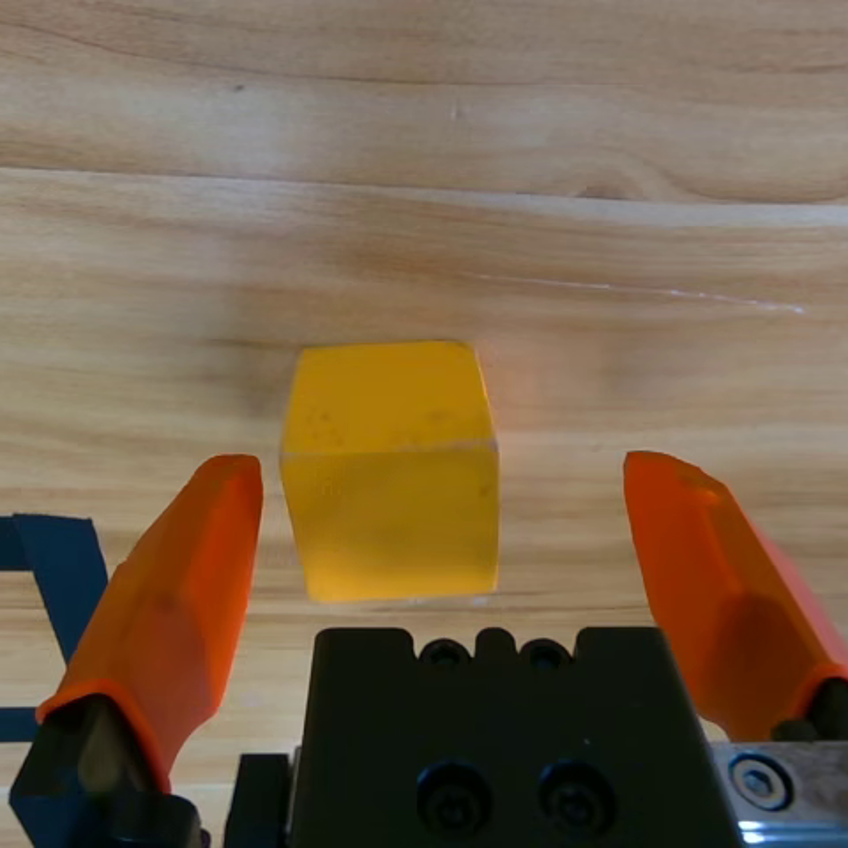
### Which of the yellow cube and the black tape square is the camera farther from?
The black tape square.

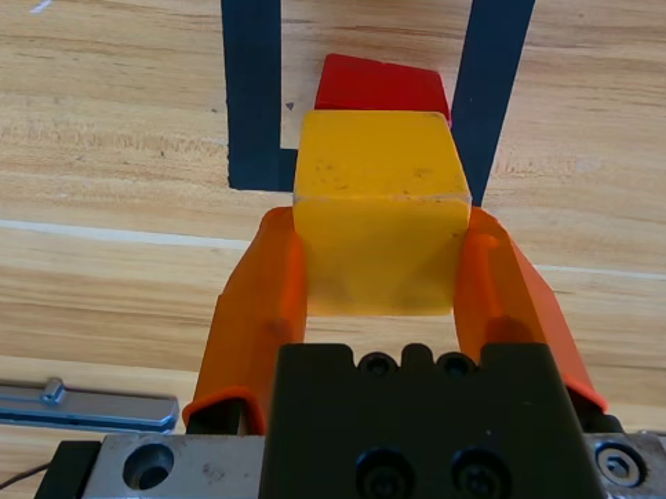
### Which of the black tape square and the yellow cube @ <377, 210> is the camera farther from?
The black tape square.

